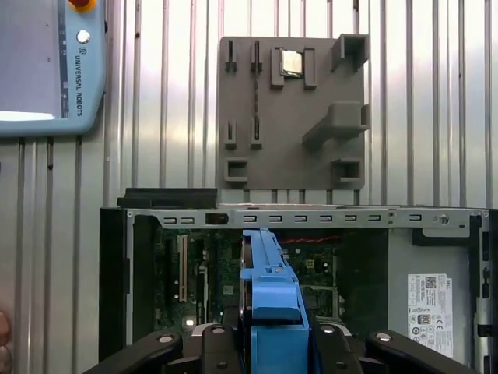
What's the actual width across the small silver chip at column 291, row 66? 3.1 cm
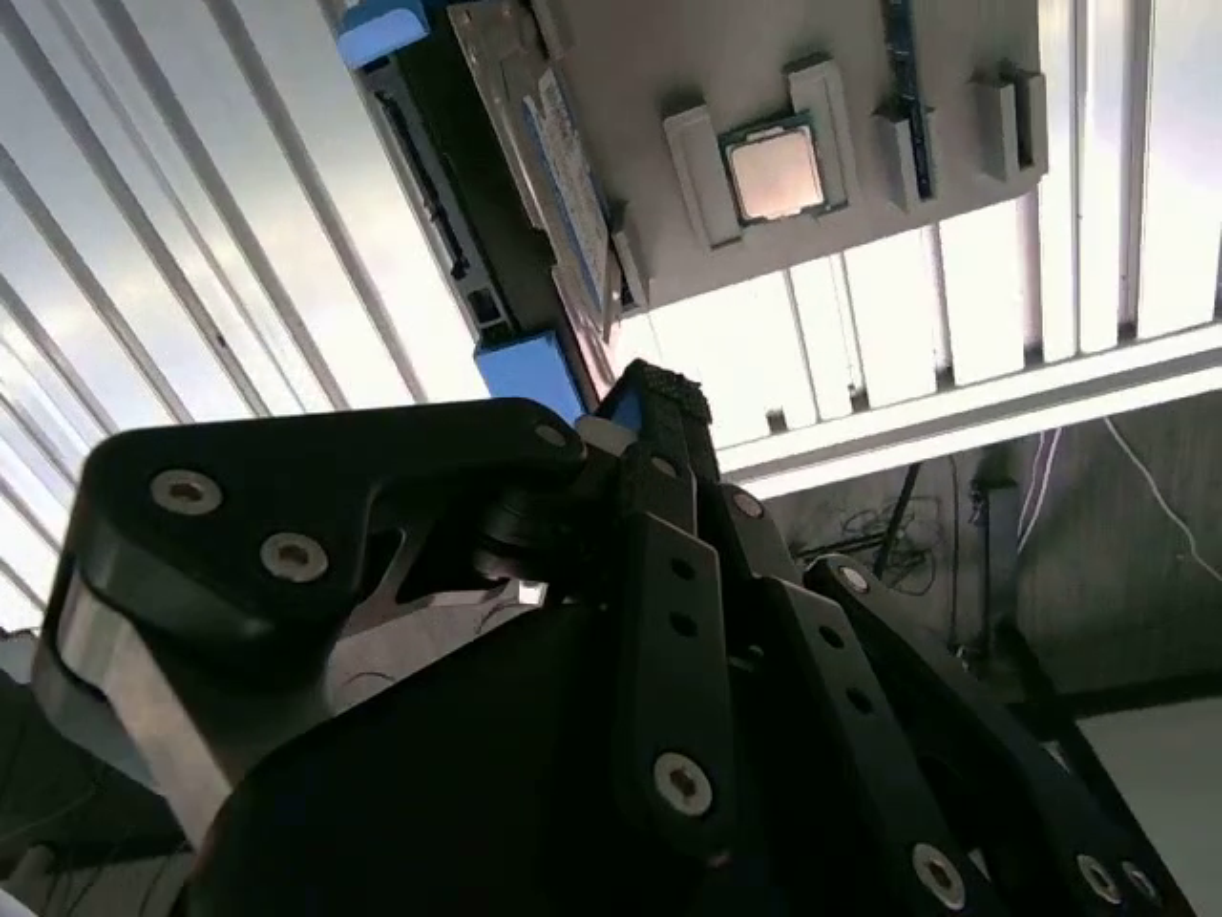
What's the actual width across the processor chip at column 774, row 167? 3.2 cm
